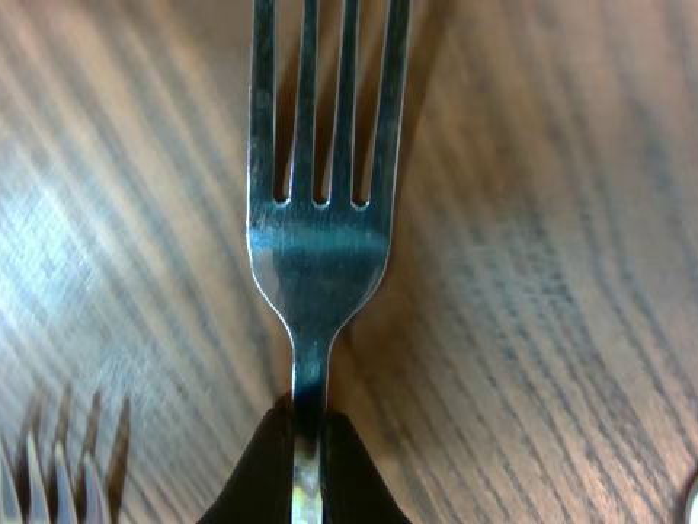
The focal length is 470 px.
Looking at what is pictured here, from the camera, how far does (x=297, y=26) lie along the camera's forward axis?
0.07m

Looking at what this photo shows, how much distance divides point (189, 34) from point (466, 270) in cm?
6.1

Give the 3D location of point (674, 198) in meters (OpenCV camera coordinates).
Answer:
(0.055, -0.011, 0.084)

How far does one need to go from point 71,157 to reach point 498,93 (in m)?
0.07

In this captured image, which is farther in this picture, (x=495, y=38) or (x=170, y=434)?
(x=170, y=434)

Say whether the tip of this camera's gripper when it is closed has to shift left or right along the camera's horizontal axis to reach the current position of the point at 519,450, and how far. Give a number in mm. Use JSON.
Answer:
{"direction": "right", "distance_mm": 43}

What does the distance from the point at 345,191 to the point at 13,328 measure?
6.9 centimetres

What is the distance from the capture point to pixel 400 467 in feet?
0.33

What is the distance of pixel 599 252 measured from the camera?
8.6cm

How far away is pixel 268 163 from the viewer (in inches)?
3.07

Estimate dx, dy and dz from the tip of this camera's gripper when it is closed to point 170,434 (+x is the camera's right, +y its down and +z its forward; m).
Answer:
(-0.028, 0.002, 0.000)

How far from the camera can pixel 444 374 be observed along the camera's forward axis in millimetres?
93

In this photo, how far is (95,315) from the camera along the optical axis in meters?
0.09

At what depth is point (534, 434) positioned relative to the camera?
9.8 centimetres

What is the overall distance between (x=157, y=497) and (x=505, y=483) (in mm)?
75

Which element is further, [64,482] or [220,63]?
[64,482]

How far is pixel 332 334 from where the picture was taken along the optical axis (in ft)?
0.28

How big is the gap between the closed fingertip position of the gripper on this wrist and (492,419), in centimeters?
3.7

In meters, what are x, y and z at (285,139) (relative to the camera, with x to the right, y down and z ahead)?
(-0.010, -0.020, 0.077)

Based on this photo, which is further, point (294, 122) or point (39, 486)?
point (39, 486)

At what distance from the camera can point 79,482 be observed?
0.321ft

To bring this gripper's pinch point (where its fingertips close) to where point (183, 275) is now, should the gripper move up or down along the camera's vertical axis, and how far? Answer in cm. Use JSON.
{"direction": "up", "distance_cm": 3.1}

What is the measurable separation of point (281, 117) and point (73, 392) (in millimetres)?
69

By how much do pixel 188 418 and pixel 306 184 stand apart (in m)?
0.05

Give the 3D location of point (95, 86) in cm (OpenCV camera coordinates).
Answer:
(-4.1, -2.9, 7.4)
